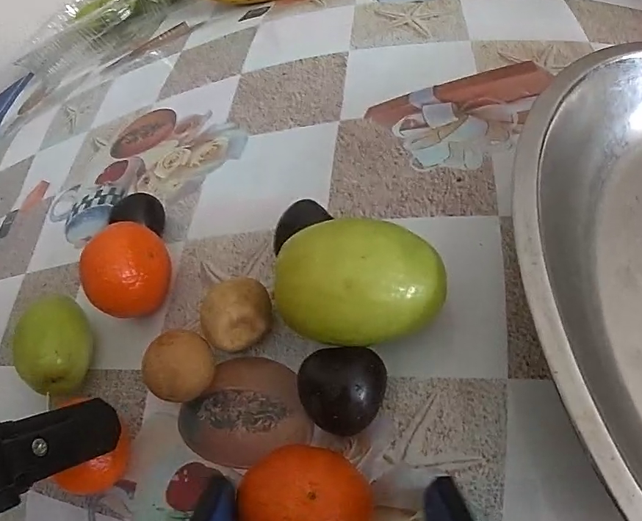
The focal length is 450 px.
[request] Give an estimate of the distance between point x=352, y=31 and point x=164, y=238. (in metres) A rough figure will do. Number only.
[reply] 0.16
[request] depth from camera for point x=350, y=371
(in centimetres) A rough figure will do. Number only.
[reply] 12
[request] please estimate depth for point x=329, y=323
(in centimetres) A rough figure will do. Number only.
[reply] 12
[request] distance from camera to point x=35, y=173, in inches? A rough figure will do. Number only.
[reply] 12
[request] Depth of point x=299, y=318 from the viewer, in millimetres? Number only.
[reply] 128
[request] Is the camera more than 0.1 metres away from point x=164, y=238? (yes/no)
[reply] Yes.
